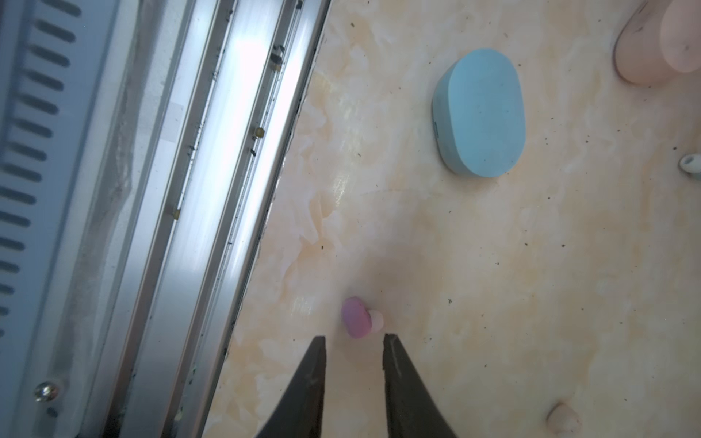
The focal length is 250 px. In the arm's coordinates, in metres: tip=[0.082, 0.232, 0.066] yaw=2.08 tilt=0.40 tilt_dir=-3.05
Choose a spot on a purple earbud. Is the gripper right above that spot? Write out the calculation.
Purple earbud: at (356, 318)
Going straight down, the gripper lands at: (338, 291)
Offset right in the image ~ 0.009 m
Offset up in the image ~ -0.010 m
Image right, in the arm's axes = (cos(yaw), sin(yaw)) = (cos(2.08), sin(2.08)) = (-0.487, 0.873)
Image up, in the arm's axes = (-sin(yaw), cos(yaw)) = (-0.873, -0.487)
Move = offset right * image right + offset up * image up = 0.009 * (-0.487, 0.873) + (-0.010) * (-0.873, -0.487) = (0.004, 0.013) m
Goal = tip + move = (0.082, 0.232) + (0.004, 0.013) = (0.086, 0.245) m
Distance to move = sqrt(0.004**2 + 0.013**2) = 0.014 m
Lined up (within 0.02 m)? 0.014 < 0.02, so yes
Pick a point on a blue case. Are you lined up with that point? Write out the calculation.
Blue case: at (479, 111)
Going straight down, the gripper lands at: (338, 291)
Offset right in the image ~ 0.067 m
Offset up in the image ~ 0.093 m
Image right, in the arm's axes = (cos(yaw), sin(yaw)) = (cos(2.08), sin(2.08)) = (-0.487, 0.873)
Image up, in the arm's axes = (-sin(yaw), cos(yaw)) = (-0.873, -0.487)
Move = offset right * image right + offset up * image up = 0.067 * (-0.487, 0.873) + 0.093 * (-0.873, -0.487) = (-0.114, 0.013) m
Goal = tip + move = (0.082, 0.232) + (-0.114, 0.013) = (-0.032, 0.245) m
Distance to move = sqrt((-0.114)**2 + 0.013**2) = 0.115 m
Lined up (within 0.02 m)? 0.115 >= 0.02, so no
